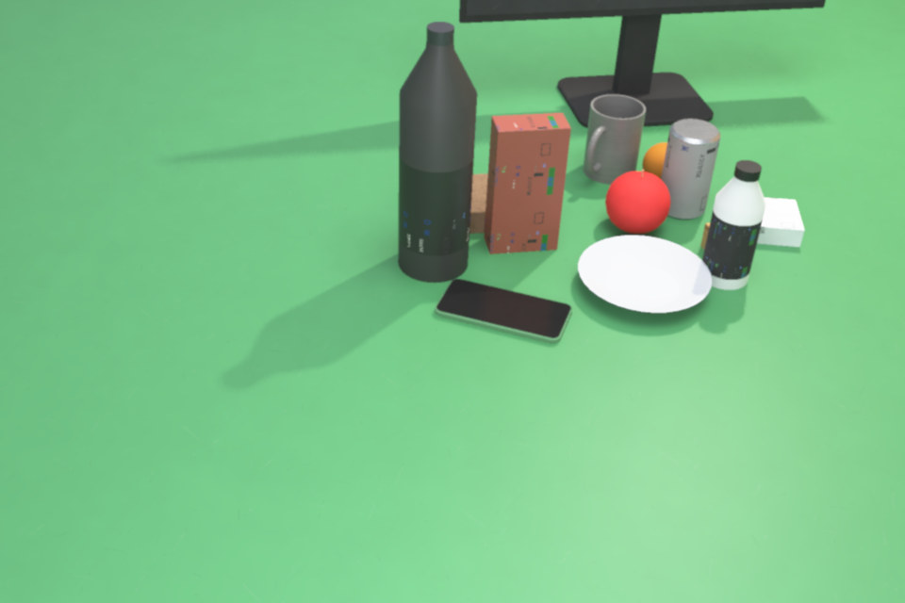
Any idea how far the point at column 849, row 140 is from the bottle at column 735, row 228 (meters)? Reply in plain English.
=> Around 0.5 metres.
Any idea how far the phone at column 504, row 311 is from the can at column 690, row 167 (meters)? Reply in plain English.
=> Around 0.3 metres.
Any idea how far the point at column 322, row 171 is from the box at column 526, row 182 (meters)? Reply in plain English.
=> Around 0.3 metres.
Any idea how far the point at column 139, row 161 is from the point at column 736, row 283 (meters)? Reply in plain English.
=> Around 0.8 metres.
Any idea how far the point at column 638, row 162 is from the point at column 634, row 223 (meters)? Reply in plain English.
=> Around 0.2 metres.
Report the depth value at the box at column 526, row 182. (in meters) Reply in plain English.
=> Looks like 1.3 metres.
